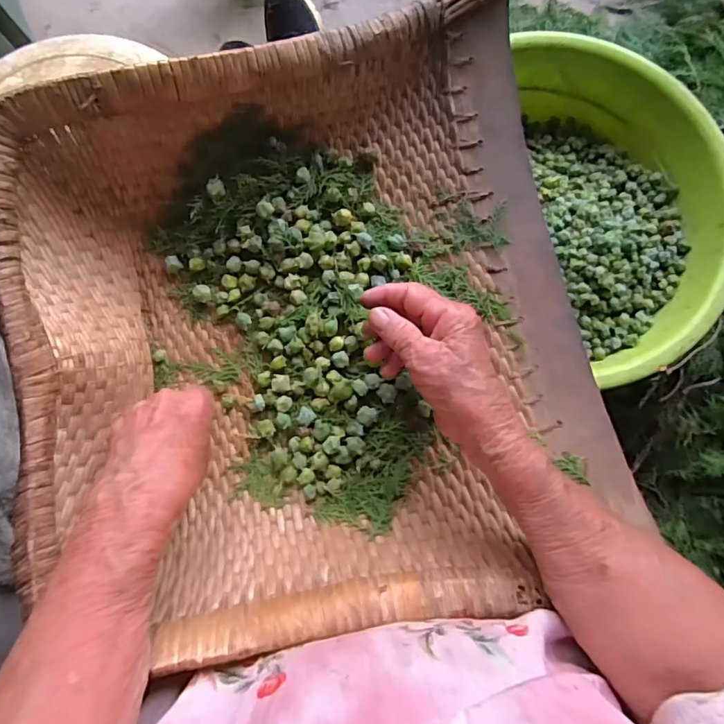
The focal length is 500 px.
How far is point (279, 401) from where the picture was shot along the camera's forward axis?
422 mm

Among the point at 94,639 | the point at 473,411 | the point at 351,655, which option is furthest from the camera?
the point at 473,411

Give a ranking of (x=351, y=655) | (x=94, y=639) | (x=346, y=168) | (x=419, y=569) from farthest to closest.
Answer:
(x=346, y=168)
(x=419, y=569)
(x=351, y=655)
(x=94, y=639)

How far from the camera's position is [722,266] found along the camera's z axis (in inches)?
24.21

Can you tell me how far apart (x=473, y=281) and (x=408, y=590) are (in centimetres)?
24.6

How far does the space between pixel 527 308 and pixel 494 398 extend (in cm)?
14.7

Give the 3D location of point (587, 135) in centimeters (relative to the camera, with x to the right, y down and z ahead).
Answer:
(33.5, -34.1, 71.7)

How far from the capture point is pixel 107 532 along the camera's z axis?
0.285 meters

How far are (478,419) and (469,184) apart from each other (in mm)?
227

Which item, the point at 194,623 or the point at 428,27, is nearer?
the point at 194,623

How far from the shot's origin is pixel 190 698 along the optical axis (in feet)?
0.990

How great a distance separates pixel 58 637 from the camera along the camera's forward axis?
0.259 m

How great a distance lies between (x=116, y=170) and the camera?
15.10 inches

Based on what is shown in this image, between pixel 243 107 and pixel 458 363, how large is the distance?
0.860 feet

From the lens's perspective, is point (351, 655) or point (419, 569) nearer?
point (351, 655)

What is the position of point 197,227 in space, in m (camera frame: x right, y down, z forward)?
(-0.142, -0.118, 0.409)

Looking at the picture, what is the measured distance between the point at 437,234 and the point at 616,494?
0.820ft

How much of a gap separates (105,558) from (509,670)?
0.222m

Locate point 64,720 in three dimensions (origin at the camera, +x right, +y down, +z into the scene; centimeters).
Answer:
(-13.4, 15.8, 24.0)

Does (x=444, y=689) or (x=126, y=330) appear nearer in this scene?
(x=444, y=689)

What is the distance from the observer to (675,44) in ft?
2.480

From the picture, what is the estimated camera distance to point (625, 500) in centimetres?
40.2

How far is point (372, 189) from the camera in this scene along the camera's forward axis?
0.434m
